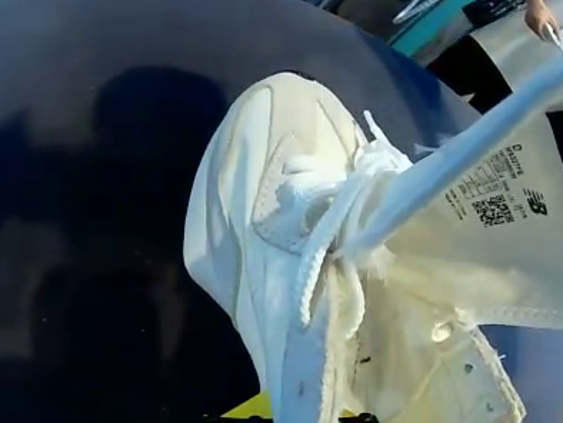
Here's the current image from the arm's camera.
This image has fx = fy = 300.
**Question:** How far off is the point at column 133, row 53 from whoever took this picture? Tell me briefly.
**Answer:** Estimated at 18.8 cm.

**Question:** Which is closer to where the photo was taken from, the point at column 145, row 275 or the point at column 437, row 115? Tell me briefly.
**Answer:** The point at column 145, row 275, I think.

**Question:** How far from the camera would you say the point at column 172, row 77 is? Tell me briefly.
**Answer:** About 19.3 cm.

